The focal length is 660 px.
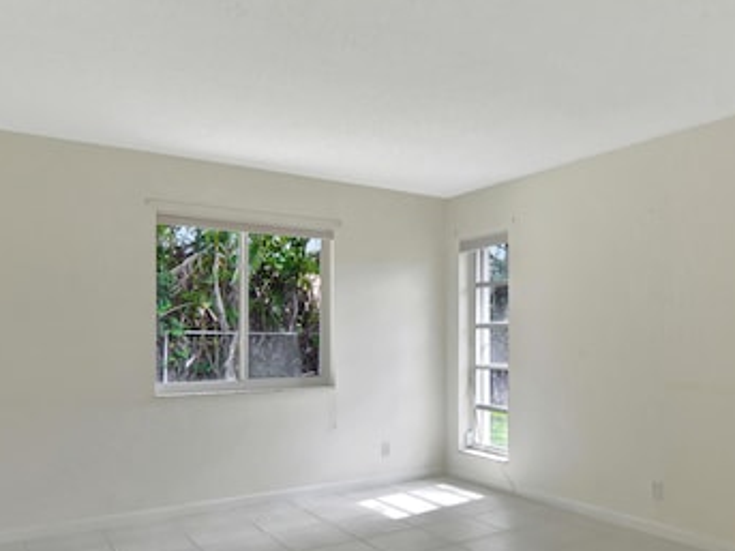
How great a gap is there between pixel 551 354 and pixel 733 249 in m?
1.64

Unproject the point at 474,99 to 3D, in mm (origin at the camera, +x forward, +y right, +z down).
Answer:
(3639, 602, -949)

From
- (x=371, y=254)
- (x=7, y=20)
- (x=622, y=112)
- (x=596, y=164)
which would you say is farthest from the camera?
(x=371, y=254)

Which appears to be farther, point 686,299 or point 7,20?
point 686,299

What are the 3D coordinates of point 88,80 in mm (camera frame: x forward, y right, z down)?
(3659, -1371, -964)

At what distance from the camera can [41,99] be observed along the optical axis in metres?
3.97

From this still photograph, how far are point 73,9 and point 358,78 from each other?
4.05 ft

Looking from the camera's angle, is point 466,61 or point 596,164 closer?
point 466,61

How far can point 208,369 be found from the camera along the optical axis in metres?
5.18

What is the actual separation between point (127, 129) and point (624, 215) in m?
3.25

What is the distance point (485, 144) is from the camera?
444 cm

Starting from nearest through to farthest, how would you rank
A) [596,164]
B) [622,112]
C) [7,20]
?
[7,20], [622,112], [596,164]

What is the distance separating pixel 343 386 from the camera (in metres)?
5.54

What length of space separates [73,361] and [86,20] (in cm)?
240

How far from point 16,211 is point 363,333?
2.59 metres

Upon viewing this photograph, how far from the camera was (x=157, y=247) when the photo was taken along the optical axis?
5.03 m

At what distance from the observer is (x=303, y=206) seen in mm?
5501

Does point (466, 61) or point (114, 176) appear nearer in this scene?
point (466, 61)

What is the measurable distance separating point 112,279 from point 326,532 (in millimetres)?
2244

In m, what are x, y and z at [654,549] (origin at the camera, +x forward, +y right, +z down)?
(3.62, 1.72, 1.64)

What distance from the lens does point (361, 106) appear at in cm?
383

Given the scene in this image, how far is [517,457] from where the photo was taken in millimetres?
5119

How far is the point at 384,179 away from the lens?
5.54m
